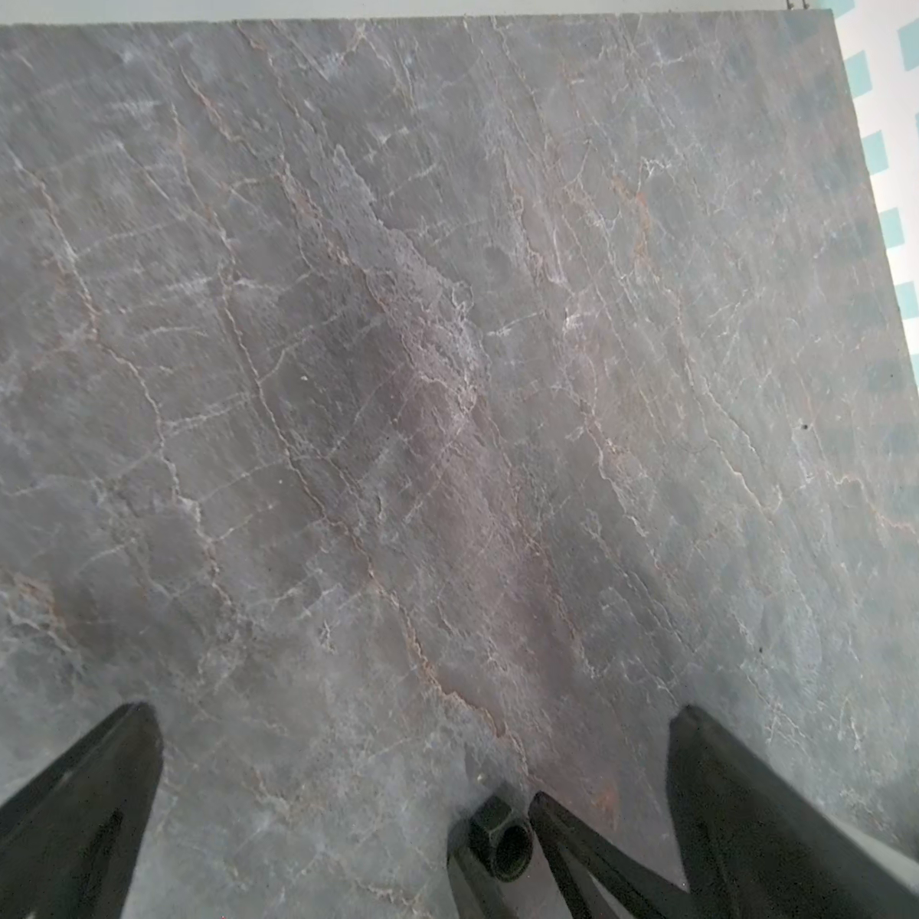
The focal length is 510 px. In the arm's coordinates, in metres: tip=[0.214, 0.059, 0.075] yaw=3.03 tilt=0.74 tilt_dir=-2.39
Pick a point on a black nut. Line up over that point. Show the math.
Black nut: pixel (501, 840)
Where the gripper would land: (282, 642)
Offset right in the image ~ 0.079 m
Offset up in the image ~ -0.074 m
Image right, in the arm's axes = (cos(yaw), sin(yaw)) = (cos(3.03), sin(3.03)) = (-0.994, 0.111)
Image up, in the arm's axes = (-sin(yaw), cos(yaw)) = (-0.111, -0.994)
Move = offset right * image right + offset up * image up = 0.079 * (-0.994, 0.111) + (-0.074) * (-0.111, -0.994) = (-0.070, 0.082) m
Target = tip + move = (0.214, 0.059) + (-0.070, 0.082) = (0.144, 0.141) m
Distance to move = sqrt((-0.070)**2 + 0.082**2) = 0.108 m
Lined up to begin with (within 0.02 m)? 0.108 >= 0.02, so no
